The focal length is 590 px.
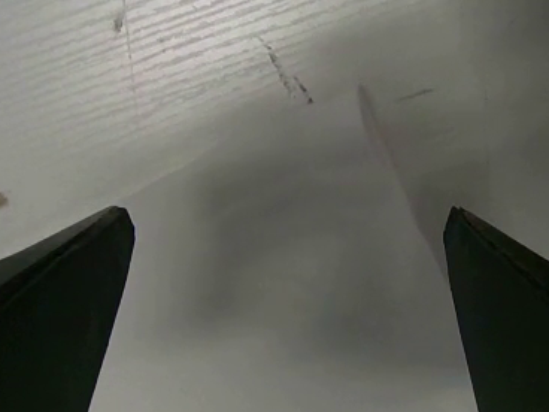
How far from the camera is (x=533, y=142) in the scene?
18.1 cm

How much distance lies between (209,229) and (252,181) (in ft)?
0.073

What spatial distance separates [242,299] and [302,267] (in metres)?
0.024

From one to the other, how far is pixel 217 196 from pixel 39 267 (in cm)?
9.4

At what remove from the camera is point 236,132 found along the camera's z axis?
0.188 metres

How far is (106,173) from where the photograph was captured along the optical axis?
0.643ft

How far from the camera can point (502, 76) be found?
0.175m

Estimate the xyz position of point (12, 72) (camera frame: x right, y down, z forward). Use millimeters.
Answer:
(-83, -43, 189)

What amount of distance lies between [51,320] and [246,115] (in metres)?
0.097

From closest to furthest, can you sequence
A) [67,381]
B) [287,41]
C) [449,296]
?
1. [67,381]
2. [287,41]
3. [449,296]

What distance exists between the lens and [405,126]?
0.183 m

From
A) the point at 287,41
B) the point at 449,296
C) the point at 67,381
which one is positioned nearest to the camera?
the point at 67,381

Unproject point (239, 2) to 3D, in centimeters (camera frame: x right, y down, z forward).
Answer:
(-1.1, -6.2, 17.6)

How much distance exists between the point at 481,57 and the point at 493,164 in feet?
0.114

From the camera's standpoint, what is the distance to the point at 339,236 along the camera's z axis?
0.196m

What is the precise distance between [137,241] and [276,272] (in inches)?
1.89

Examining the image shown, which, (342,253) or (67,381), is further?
(342,253)

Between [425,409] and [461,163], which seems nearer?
[461,163]

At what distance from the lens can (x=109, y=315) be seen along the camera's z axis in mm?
140

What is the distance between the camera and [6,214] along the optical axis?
20.3 centimetres

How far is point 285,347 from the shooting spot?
20.9cm

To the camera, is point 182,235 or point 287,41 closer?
point 287,41

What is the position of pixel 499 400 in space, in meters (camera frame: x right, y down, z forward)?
(0.042, 0.037, 0.110)
